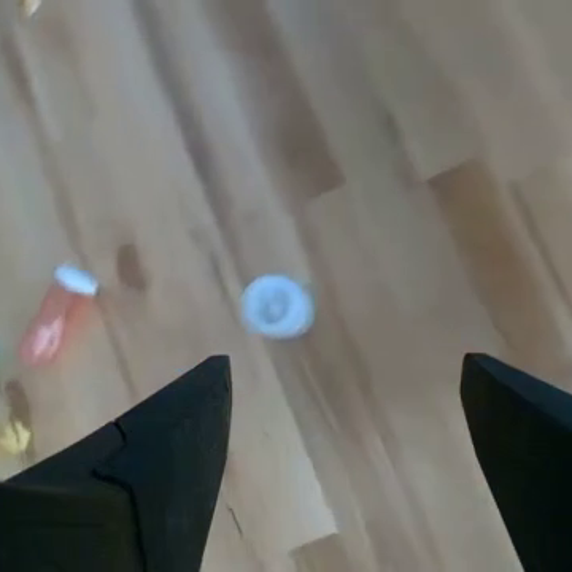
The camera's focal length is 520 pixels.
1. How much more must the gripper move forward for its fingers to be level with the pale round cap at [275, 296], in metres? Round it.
Ignoring sideways offset, the pale round cap at [275, 296] is ahead of the fingertips along the gripper's axis by 0.15 metres.
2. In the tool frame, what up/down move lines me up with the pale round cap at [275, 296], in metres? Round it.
The up/down offset of the pale round cap at [275, 296] from the tool axis, in the gripper's own frame, is 0.04 metres down.
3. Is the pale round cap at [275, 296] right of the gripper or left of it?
The pale round cap at [275, 296] lies to the gripper's left.
